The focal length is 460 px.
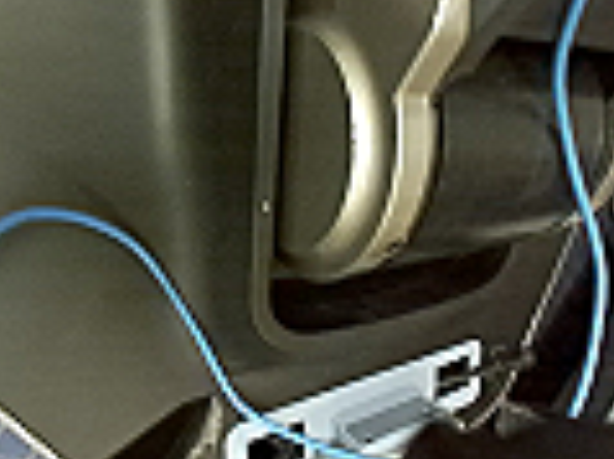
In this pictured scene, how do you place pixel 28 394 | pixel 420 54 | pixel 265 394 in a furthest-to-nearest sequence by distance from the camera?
1. pixel 265 394
2. pixel 28 394
3. pixel 420 54

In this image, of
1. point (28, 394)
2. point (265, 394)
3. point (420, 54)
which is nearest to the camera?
point (420, 54)

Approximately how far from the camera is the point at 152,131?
205 mm

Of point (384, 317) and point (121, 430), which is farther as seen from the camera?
point (384, 317)

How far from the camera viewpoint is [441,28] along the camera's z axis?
15.4cm

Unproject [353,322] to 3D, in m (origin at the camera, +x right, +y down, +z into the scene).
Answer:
(0.026, 0.054, 0.267)

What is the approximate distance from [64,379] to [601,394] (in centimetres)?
103.2

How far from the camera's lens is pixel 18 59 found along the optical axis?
17.4cm

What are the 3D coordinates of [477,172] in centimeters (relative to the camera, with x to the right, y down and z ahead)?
(6.7, -2.2, 18.8)

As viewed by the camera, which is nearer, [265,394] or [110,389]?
[110,389]

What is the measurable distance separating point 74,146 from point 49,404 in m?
0.115

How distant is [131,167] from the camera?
7.98 inches

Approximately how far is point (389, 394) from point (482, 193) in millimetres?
181

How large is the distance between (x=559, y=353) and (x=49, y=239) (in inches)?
53.30

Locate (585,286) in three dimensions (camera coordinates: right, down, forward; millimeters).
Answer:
(717, 147, 1233)

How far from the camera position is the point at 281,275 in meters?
0.288

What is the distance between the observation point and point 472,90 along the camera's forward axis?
184mm

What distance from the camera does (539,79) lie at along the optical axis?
210 mm

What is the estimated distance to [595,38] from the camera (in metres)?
0.192

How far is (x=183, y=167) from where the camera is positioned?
212 millimetres

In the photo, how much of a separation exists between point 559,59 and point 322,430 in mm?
240

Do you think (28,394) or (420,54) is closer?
(420,54)

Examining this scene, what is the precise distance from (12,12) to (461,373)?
360 millimetres
